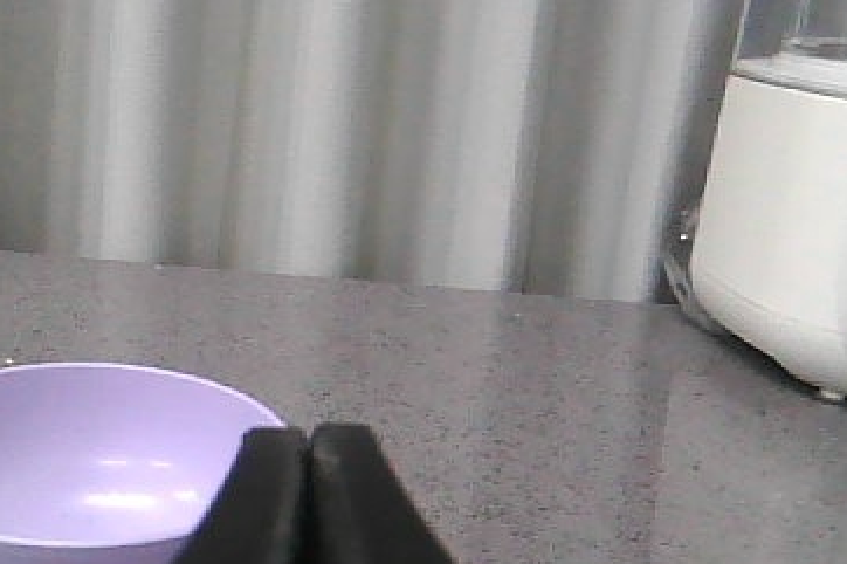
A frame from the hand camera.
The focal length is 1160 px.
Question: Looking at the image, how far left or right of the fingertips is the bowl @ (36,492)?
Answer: Close to 9.5 centimeters to the left.

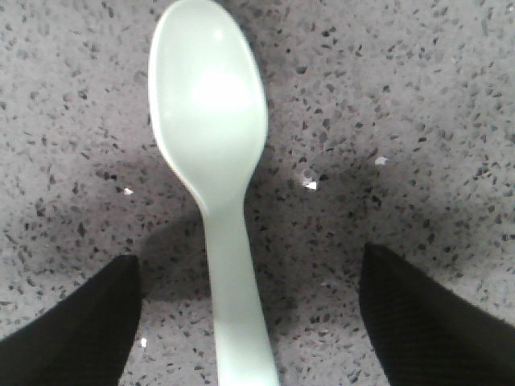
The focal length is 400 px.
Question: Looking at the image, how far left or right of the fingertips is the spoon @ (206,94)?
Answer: Close to 1.2 centimeters to the left.

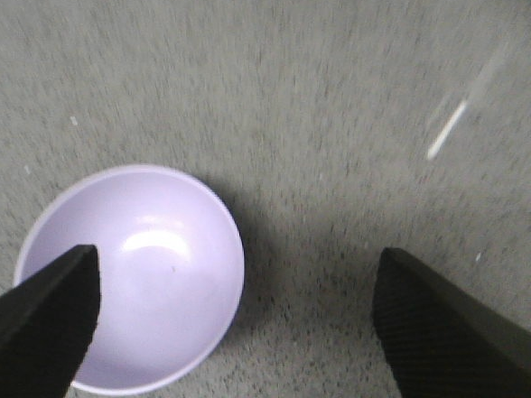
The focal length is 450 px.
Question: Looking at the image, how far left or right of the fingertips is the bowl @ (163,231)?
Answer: Close to 5.3 centimeters to the left.

